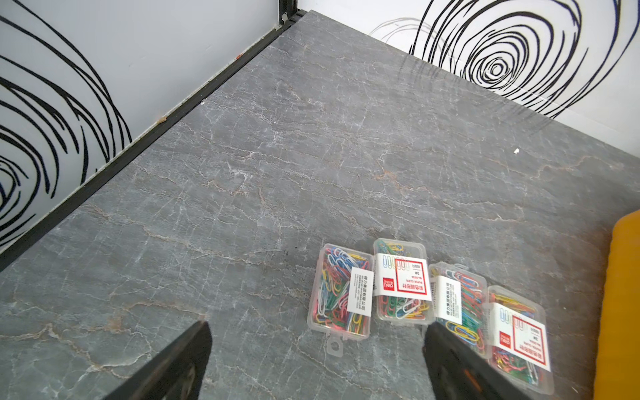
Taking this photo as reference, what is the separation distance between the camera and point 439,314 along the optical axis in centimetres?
19.6

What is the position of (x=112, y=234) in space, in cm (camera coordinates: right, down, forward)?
(-19.3, 2.8, 21.0)

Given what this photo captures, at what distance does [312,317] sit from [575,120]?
601 millimetres

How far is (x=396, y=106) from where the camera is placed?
35.6cm

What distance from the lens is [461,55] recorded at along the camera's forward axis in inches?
17.12

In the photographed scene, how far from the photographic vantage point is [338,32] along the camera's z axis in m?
0.43

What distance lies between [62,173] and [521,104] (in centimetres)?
73.8

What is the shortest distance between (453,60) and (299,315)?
0.52m

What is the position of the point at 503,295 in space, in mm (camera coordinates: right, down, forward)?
(177, 83, 213)

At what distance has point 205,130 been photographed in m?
0.28

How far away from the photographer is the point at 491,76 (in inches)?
17.24

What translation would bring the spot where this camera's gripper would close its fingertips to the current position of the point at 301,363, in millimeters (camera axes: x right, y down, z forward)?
(-14, 75, 91)

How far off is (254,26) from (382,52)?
251 mm

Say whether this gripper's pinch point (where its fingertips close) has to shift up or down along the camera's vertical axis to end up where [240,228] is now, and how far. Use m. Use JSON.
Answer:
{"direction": "up", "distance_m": 0.025}

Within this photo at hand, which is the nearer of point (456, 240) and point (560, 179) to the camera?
point (456, 240)

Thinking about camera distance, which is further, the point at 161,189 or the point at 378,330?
the point at 161,189

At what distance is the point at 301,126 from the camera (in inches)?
12.06

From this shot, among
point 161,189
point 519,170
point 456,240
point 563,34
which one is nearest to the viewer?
point 161,189

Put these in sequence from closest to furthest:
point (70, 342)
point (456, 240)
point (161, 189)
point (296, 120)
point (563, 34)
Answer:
point (70, 342) → point (161, 189) → point (456, 240) → point (296, 120) → point (563, 34)

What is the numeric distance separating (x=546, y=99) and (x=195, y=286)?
64.3cm

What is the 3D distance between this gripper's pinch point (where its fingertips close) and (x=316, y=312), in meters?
0.10

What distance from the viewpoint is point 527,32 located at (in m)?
0.38

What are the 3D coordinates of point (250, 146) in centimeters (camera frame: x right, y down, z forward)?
(-8.4, -6.5, 27.9)

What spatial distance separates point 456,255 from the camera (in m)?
0.25

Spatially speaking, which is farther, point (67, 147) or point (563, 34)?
point (563, 34)

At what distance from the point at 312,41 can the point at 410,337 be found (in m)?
0.45

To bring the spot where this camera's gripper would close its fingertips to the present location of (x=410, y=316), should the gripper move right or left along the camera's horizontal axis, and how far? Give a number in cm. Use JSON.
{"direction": "right", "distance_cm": 8.1}
